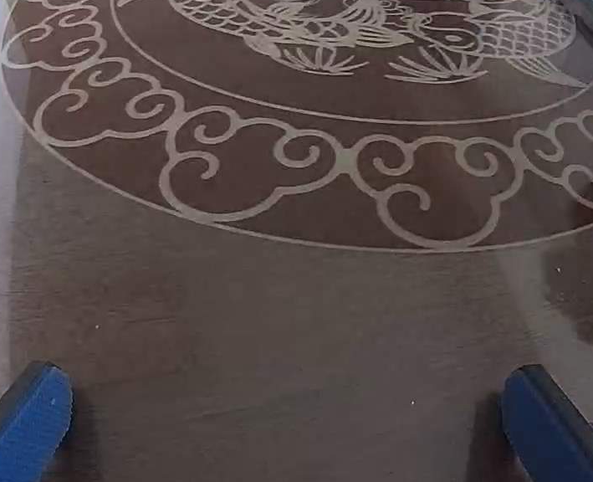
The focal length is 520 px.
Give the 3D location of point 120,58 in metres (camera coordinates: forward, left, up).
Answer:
(0.186, 0.069, 0.072)

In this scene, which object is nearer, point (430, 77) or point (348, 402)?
point (348, 402)

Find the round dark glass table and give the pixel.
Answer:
[297,294]

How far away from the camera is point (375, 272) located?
0.135 metres

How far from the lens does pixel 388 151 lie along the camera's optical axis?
16.0cm

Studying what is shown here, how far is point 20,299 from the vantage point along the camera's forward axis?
0.128 m

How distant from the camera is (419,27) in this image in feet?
0.660

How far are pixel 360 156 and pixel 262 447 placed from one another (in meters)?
0.091

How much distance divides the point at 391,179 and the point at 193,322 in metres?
0.072

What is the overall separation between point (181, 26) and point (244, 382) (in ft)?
0.495

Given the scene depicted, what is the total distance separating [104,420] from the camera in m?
0.111

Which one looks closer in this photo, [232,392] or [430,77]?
[232,392]

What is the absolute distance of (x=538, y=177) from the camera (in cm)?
15.6

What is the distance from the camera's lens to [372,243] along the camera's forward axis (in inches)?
5.54

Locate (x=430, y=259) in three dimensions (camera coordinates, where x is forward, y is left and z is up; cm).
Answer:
(13.8, -3.7, -0.5)

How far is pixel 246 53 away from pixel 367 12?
0.060m

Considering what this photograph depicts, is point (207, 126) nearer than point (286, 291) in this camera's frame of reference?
No

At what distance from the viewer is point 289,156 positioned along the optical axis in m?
0.158
